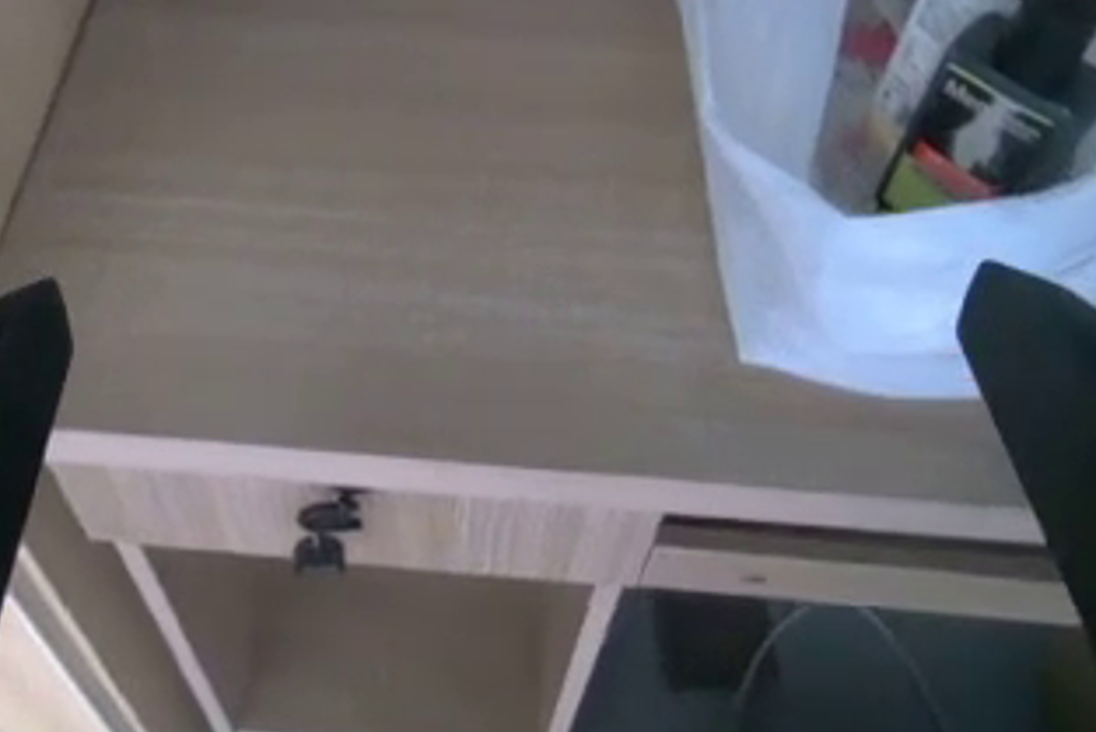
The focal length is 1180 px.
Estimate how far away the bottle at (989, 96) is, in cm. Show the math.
Real size: about 5.9 cm
Endpoints: (940, 70), (1076, 142)
Size in the image = sqrt((1076 - 940)^2 + (142 - 70)^2) = 154 px
Distance from the camera = focal length * real size / size in the image = 1180 * 5.9 / 154 = 45.2 cm
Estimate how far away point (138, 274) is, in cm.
52.1
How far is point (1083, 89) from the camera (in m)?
0.453
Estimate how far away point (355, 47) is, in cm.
60.6
